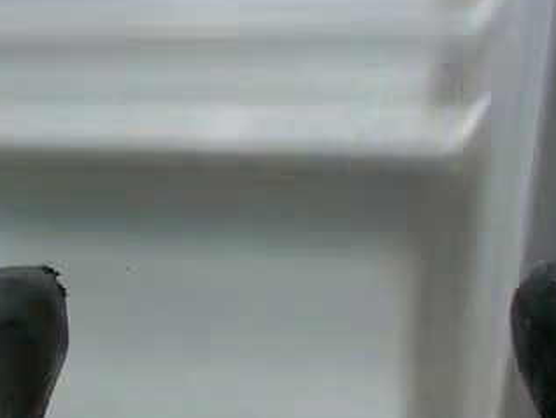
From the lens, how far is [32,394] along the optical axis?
0.084 m

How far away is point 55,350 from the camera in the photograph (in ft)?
0.314

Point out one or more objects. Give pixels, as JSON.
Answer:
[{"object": "fridge door", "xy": [206, 190]}]

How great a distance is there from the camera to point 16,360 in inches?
3.14

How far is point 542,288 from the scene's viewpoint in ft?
0.318

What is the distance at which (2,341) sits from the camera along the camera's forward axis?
0.076m

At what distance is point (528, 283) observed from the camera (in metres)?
0.102
